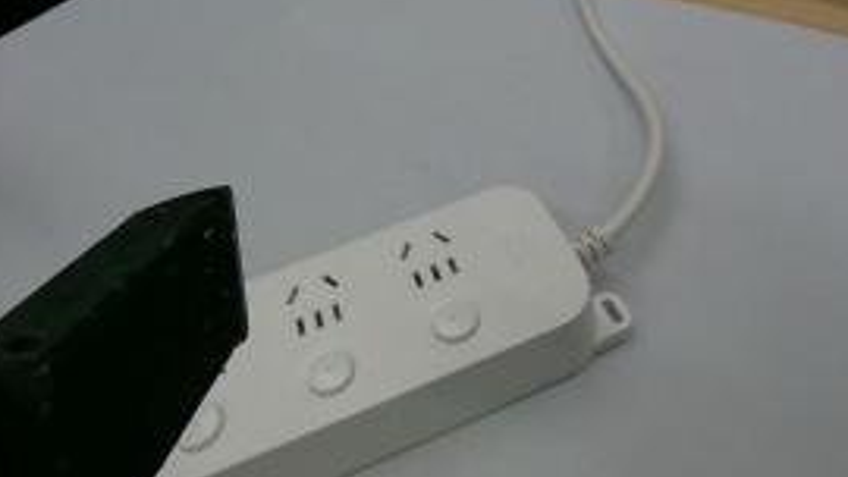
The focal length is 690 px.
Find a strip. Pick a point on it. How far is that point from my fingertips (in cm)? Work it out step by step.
Where the fingertips would meet: pixel (546, 190), depth ≈ 11.2 cm
Strip: pixel (378, 340), depth ≈ 21.8 cm
Forward = object depth - fingertip depth = 21.8 - 11.2 = 10.6 cm
Right of the fingertips ≈ -4.5 cm
Down from the fingertips ≈ 5.4 cm
Distance = sqrt(forward^2 + right^2 + down^2) = sqrt(10.6^2 + (-4.5)^2 + 5.4^2) = 12.7 cm
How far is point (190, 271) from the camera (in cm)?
7.9
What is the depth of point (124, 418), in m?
0.067
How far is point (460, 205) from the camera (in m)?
0.254
